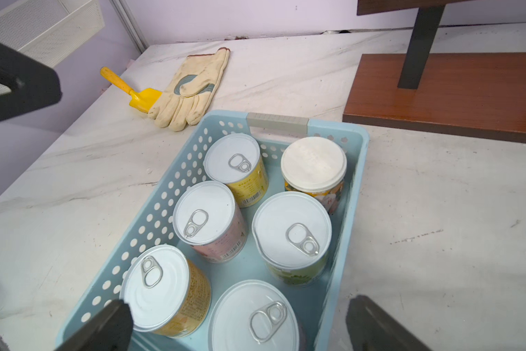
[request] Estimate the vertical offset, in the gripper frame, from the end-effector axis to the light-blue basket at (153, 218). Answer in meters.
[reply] 0.077 m down
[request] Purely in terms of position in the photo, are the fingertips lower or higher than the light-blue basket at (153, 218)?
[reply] lower
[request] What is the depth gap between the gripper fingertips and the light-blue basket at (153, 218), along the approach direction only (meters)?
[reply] 0.163 m
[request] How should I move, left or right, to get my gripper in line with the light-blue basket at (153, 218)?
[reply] left
